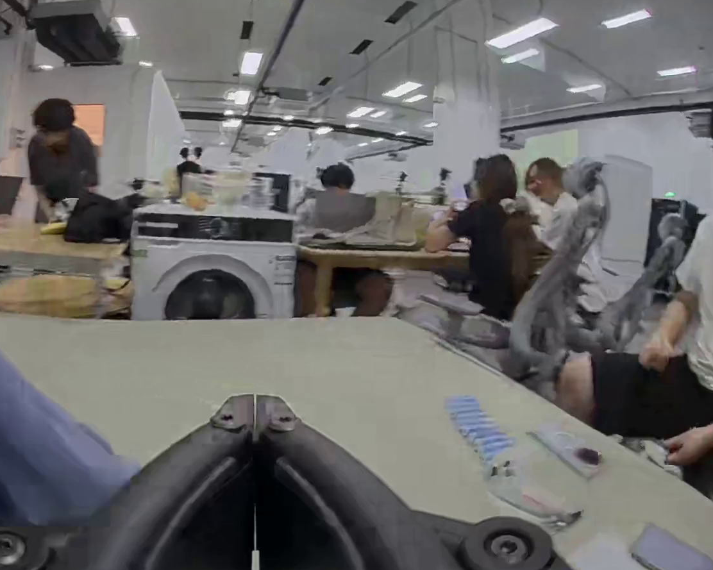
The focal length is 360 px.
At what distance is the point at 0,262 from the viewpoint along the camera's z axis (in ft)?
2.350

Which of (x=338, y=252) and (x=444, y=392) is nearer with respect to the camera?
(x=444, y=392)

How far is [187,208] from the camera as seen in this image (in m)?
1.176

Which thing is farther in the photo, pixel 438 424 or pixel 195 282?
pixel 195 282

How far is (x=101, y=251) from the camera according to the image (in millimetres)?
926

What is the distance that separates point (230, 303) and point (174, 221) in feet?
1.229

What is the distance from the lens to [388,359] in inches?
33.69

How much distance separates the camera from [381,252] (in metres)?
1.415

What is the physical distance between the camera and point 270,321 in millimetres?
1005

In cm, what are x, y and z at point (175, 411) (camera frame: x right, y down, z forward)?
(-26.9, 20.8, 50.2)

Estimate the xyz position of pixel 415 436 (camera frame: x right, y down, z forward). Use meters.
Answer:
(0.103, 0.239, 0.557)

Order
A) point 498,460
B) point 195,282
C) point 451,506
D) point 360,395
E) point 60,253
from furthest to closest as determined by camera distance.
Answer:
point 195,282, point 60,253, point 360,395, point 498,460, point 451,506

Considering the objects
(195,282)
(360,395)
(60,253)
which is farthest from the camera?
(195,282)

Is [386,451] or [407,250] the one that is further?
[407,250]

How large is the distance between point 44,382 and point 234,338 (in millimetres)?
453

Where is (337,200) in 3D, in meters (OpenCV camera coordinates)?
(-0.080, -0.388, 1.660)

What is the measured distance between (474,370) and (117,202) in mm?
1213

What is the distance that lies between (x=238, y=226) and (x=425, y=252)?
2.508 ft

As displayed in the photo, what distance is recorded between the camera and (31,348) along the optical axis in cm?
53.9

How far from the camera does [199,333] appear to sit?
2.746 ft

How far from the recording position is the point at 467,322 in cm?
127.5

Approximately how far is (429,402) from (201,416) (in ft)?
1.329

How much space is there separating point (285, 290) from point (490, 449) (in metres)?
0.971
